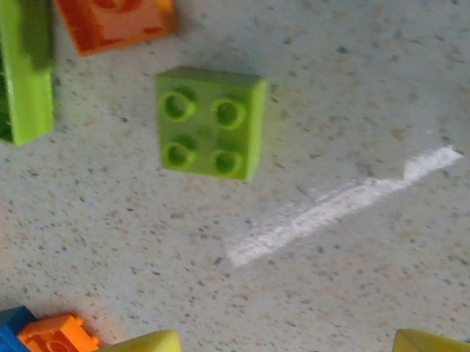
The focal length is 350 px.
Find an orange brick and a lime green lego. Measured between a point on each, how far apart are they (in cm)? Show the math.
Orange brick: at (102, 26), depth: about 10.8 cm
Lime green lego: at (211, 111), depth: about 10.6 cm
Offset in the image plane: about 4.4 cm
Depth offset = 10.8 - 10.6 = 0.2 cm
Total distance = sqrt(offset in the image plane^2 + depth offset^2) = sqrt(4.4^2 + 0.2^2) = 4.4 cm
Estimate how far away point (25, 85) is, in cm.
11.4
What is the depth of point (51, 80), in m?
0.125
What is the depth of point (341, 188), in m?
0.138
